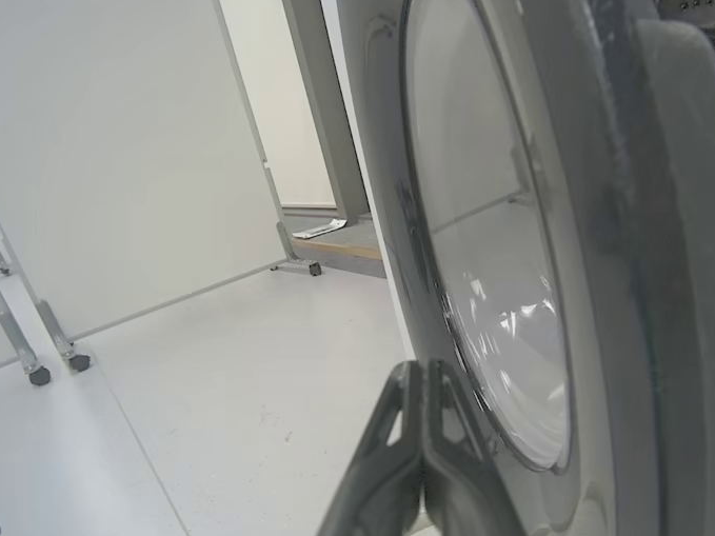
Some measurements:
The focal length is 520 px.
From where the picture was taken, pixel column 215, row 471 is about 40.6 inches away.
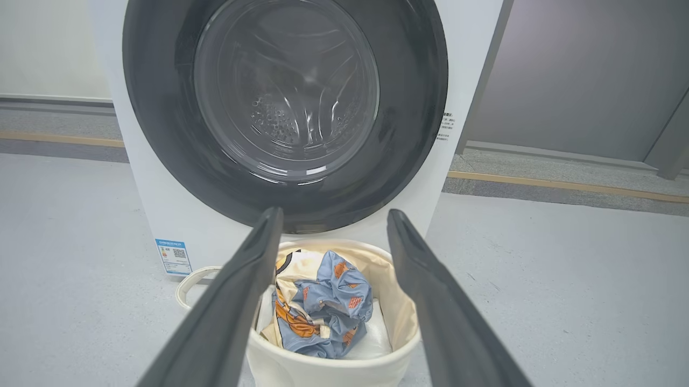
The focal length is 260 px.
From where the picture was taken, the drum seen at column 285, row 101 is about 18.5 inches away.
